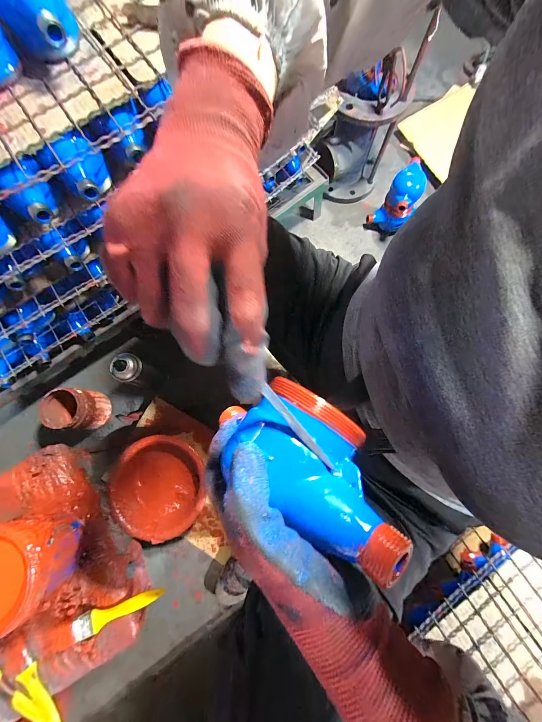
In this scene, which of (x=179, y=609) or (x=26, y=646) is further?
(x=179, y=609)

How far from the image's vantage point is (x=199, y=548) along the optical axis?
0.645m

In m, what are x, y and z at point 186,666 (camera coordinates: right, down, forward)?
(-0.198, 0.720, 0.624)

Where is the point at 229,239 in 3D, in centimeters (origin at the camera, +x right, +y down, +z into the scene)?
(-1.8, -5.2, 11.5)

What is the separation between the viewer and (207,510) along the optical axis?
662 millimetres

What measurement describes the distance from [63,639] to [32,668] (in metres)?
0.086

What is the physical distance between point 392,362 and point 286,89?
206mm

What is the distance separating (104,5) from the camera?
391 mm

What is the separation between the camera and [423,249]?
17.3 cm

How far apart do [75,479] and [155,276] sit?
1.963 feet

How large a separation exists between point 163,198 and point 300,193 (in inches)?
29.08

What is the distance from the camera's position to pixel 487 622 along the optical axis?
456 millimetres

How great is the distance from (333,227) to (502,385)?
0.829m

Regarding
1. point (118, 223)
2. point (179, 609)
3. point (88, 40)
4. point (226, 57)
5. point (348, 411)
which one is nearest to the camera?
point (118, 223)

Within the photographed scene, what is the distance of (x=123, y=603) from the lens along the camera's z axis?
1.546 feet

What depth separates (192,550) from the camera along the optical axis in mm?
653

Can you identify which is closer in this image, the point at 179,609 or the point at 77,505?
the point at 77,505

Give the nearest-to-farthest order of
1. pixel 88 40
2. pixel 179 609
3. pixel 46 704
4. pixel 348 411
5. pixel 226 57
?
pixel 226 57
pixel 348 411
pixel 88 40
pixel 46 704
pixel 179 609

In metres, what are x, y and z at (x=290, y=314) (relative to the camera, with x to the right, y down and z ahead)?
(0.028, -0.067, 0.386)

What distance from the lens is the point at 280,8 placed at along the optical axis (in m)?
0.151

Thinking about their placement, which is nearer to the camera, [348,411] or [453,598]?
[348,411]

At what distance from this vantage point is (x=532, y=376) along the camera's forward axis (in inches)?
5.15

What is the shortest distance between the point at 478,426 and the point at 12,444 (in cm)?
98.4
